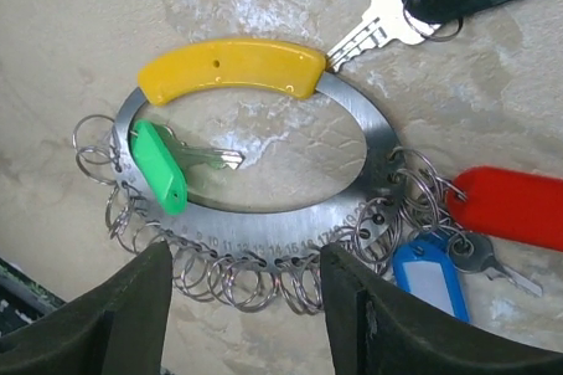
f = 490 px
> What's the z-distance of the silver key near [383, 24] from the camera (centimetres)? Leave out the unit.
15.2
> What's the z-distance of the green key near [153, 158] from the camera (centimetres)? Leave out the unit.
20.7
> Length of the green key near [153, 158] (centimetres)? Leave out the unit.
4.5
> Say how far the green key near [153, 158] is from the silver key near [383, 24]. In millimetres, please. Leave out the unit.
106
